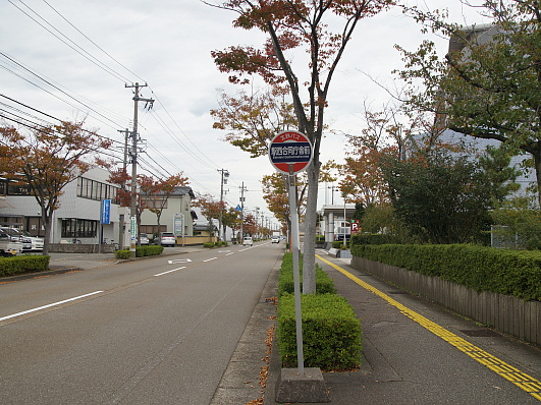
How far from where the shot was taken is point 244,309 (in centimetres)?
984

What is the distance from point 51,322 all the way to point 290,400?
5441mm

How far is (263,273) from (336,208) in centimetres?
4317

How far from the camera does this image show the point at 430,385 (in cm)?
456

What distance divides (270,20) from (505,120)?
6.32m

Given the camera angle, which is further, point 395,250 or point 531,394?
point 395,250

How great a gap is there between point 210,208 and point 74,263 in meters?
38.4

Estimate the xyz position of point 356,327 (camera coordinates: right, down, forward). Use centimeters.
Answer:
(93, 136, 479)

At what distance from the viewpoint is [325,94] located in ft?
28.2

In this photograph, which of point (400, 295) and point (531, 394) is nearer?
point (531, 394)

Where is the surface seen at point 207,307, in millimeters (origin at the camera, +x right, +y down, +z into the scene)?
(-1399, 2342, 9869)

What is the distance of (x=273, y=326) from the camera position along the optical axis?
8135 mm

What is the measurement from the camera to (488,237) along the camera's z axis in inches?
533

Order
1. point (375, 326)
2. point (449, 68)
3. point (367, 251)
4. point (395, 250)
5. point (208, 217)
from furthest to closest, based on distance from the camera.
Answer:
1. point (208, 217)
2. point (367, 251)
3. point (395, 250)
4. point (449, 68)
5. point (375, 326)

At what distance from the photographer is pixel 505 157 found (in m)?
10.4

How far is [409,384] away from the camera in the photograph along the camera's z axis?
4593mm

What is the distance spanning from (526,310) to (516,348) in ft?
1.93

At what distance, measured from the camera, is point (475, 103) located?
9721 millimetres

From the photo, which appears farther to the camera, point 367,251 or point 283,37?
point 367,251

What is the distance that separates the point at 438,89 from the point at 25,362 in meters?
10.8

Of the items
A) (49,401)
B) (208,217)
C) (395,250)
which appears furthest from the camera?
(208,217)

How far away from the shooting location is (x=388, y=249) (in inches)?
612

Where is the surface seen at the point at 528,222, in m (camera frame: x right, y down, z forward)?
(5.11, 0.39, 8.62)
